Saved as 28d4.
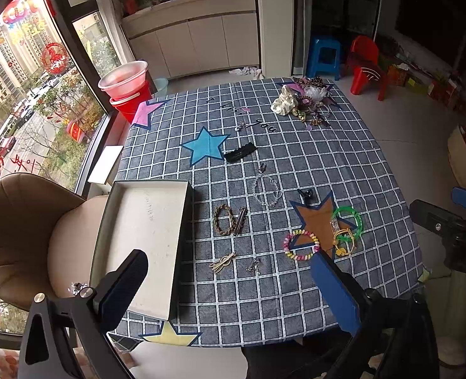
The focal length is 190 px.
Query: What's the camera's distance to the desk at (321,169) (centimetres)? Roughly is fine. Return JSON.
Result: {"answer_cm": 44}
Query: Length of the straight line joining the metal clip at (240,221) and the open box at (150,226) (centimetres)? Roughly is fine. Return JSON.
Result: {"answer_cm": 20}
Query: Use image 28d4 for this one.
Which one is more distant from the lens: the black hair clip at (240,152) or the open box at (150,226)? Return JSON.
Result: {"answer": "black hair clip"}
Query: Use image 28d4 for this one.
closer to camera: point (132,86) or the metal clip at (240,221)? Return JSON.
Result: {"answer": "metal clip at (240,221)"}
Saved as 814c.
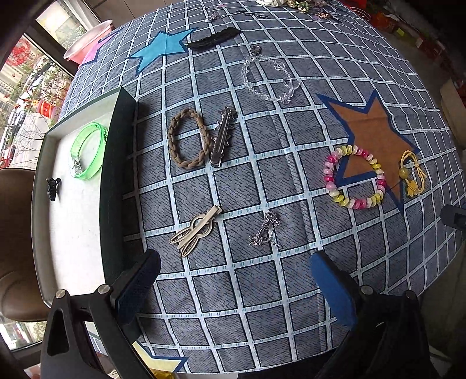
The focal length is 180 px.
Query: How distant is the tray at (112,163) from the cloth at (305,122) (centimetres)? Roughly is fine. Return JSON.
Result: {"answer_cm": 20}
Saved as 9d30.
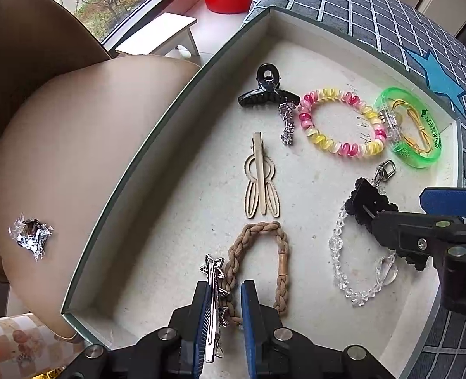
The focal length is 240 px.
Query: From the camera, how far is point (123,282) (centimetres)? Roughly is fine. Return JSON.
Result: {"answer_cm": 14}
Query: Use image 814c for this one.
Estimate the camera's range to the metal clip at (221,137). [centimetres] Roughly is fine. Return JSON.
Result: {"answer_cm": 15}
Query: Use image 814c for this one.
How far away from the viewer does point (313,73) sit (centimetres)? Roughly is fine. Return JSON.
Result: {"answer_cm": 16}
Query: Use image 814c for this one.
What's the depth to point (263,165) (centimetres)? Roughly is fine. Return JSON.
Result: {"answer_cm": 16}
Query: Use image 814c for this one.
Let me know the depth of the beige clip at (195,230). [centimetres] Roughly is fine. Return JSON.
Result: {"answer_cm": 15}
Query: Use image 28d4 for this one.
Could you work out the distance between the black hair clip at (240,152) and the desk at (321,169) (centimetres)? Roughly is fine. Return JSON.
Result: {"answer_cm": 20}
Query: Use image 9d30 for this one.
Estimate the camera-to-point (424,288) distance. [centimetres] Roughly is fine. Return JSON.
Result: {"answer_cm": 12}
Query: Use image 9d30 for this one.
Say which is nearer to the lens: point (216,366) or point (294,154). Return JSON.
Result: {"answer": "point (216,366)"}
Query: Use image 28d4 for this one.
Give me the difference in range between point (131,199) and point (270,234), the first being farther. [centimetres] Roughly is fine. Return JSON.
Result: {"answer_cm": 6}
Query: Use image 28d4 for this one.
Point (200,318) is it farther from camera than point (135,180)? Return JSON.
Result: {"answer": false}
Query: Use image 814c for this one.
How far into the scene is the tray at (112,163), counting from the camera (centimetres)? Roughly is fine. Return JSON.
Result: {"answer_cm": 15}
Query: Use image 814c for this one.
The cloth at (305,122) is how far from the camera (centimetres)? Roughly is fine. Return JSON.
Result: {"answer_cm": 16}
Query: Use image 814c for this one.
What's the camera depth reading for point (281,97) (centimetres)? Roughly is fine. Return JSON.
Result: {"answer_cm": 16}
